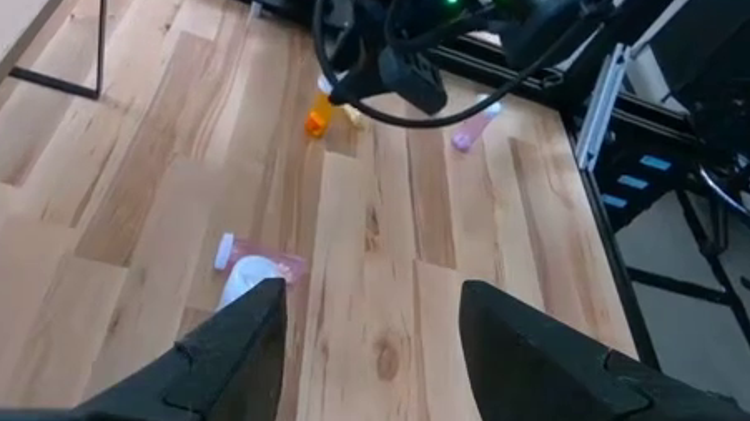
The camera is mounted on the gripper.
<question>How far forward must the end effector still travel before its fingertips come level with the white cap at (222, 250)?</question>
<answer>Approx. 27.5 cm</answer>
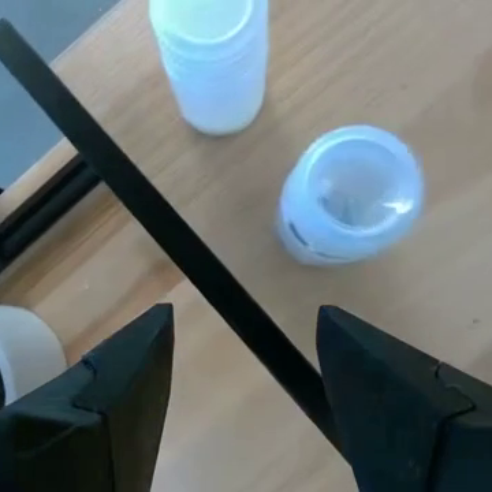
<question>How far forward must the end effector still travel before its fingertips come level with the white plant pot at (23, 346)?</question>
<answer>Approx. 13.9 cm</answer>
